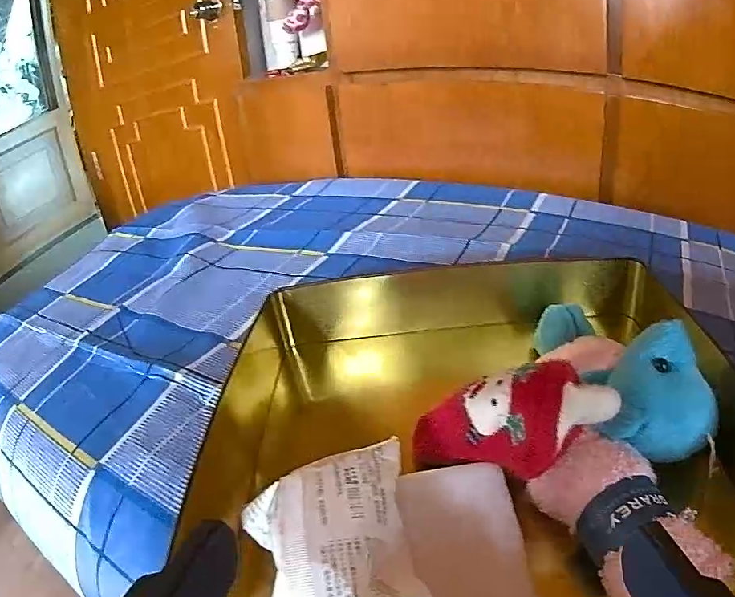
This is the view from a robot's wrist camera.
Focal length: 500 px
Q: Does the teal plush at pixel [664, 391] appear closer to the camera than the pink sock at pixel [625, 504] in this picture? Answer yes or no.
A: no
Q: i need the depth for the white packet at pixel [345, 567]
I need it in m.
A: 0.163 m
Q: What is the depth value of the surface at [128, 584], in m?
A: 0.232 m
Q: If I drew a straight line from the red plush at pixel [504, 424] to the teal plush at pixel [664, 391], how long would it be, in m?
A: 0.082 m
Q: Given the red plush at pixel [504, 424] and the gold tray at pixel [304, 335], return the one closer to the camera.
A: the red plush
Q: Distance of the surface at [78, 196] from the lens, in m?
A: 3.100 m
